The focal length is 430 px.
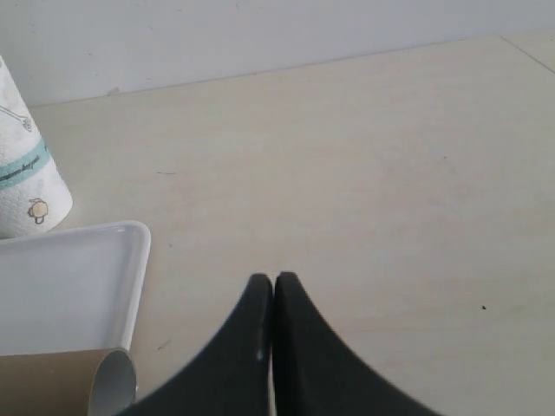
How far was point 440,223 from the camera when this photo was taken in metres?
0.36

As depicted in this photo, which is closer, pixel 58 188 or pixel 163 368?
pixel 163 368

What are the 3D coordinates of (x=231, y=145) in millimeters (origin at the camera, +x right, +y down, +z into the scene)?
(-53, -54, 501)

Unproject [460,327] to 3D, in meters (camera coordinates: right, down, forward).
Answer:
(0.120, 0.089, 0.281)

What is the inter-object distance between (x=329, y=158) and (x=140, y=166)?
0.708 ft

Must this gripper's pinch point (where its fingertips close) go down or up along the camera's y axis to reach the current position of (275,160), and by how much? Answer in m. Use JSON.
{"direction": "up", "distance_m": 0.064}

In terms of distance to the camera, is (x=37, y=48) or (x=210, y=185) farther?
(x=37, y=48)

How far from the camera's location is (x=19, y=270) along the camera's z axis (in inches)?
14.87

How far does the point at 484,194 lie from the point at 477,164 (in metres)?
0.05

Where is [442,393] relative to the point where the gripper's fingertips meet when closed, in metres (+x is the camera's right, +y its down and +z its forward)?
(0.097, 0.085, 0.130)

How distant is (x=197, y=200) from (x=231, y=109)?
192 mm

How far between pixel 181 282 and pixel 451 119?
1.124 ft

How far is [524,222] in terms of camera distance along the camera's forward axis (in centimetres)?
34.6

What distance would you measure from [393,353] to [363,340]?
2.0 cm

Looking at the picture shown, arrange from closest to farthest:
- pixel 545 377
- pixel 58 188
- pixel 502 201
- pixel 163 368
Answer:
pixel 545 377
pixel 163 368
pixel 502 201
pixel 58 188

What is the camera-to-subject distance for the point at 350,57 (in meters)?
0.66

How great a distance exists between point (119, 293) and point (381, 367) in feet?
0.68

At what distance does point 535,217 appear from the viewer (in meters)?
0.35

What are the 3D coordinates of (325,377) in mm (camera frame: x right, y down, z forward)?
(8, 30, 70)

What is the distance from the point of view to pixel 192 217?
0.41 meters

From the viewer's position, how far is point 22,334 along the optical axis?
12.68 inches

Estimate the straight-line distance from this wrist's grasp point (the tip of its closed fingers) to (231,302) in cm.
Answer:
20.9

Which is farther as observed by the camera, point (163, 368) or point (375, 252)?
point (375, 252)

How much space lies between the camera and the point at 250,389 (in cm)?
6.5

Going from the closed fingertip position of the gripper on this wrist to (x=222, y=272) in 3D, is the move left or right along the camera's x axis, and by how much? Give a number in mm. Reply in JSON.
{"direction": "left", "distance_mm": 43}

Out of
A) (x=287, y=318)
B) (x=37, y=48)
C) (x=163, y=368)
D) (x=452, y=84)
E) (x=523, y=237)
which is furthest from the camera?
(x=37, y=48)

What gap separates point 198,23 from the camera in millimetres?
604
